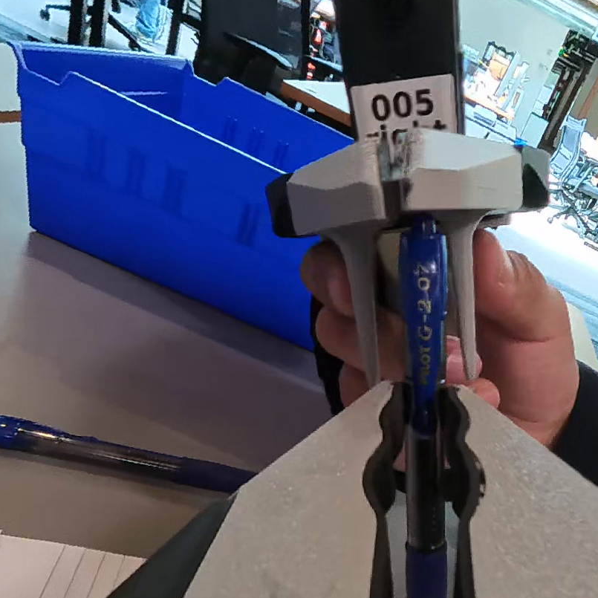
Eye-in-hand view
Find the depth of the spot at pixel (463, 548). Roughly is fine.
8 cm
please estimate depth for the spot at pixel (140, 266)
Roughly is fine.
43 cm
What's the camera depth reading for the spot at pixel (198, 304)? Roughly is fine.
42 cm
Tell me how far into the scene the spot at pixel (360, 189) sits, measured from the camera. Roughly is fine.
11 cm
Please report the distance between the lens and the spot at pixel (363, 480). Roughly is fine.
10 cm
